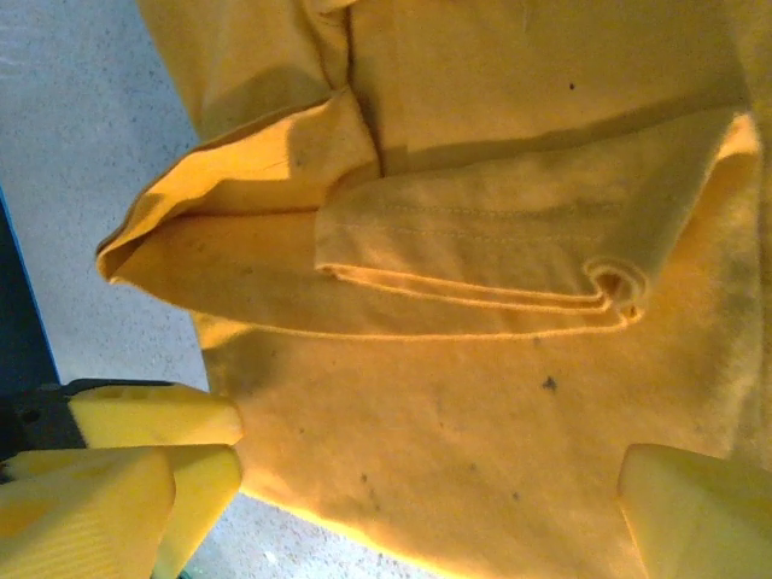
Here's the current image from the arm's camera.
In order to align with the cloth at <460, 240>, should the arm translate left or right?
right
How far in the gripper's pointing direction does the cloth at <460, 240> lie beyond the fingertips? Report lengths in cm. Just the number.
5.8
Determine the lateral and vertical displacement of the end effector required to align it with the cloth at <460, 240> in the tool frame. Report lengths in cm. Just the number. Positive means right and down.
(1.9, -2.7)
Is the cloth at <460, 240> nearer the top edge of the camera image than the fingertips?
yes
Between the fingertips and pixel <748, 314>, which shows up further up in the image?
pixel <748, 314>
